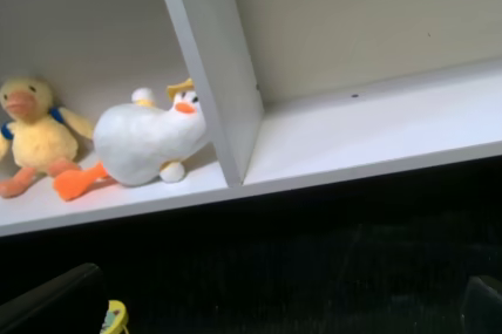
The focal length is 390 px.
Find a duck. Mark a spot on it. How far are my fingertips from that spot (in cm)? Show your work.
Where the fingertips would meet: pixel (290, 275), depth ≈ 9.9 cm
Duck: pixel (36, 135), depth ≈ 41.9 cm
Forward = object depth - fingertip depth = 41.9 - 9.9 = 32.0 cm
Right of the fingertips ≈ -27.7 cm
Down from the fingertips ≈ -5.5 cm
Distance = √(forward² + right² + down²) = √(32.0² + (-27.7)² + (-5.5)²) = 42.7 cm
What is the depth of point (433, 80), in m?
0.445
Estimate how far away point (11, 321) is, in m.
0.068
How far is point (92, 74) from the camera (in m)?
0.447
